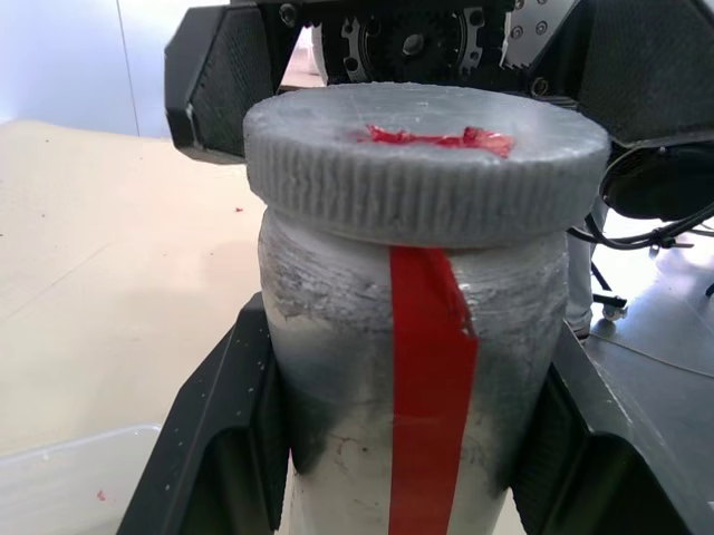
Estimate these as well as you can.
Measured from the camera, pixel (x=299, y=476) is 8 cm away.
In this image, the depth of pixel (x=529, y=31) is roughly 12 cm.
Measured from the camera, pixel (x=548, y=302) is 6 cm away.
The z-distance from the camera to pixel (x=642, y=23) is 8 cm.
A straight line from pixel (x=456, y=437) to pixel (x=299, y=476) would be 3 cm long.
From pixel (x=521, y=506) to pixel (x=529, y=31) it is 11 cm.
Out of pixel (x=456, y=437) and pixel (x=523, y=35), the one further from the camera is pixel (x=523, y=35).
